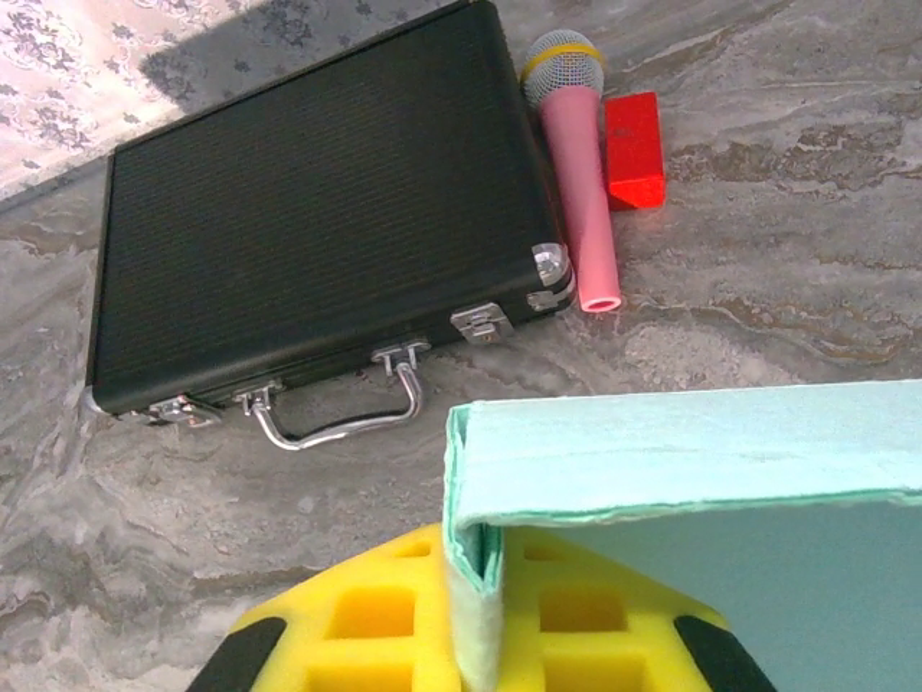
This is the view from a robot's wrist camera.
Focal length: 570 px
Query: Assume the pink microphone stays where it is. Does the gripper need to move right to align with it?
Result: Yep.
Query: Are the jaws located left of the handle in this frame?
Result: Nope.
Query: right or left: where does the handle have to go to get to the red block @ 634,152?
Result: Right.
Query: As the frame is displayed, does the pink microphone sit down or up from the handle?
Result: Up.
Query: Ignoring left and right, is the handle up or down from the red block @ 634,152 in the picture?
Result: Down.
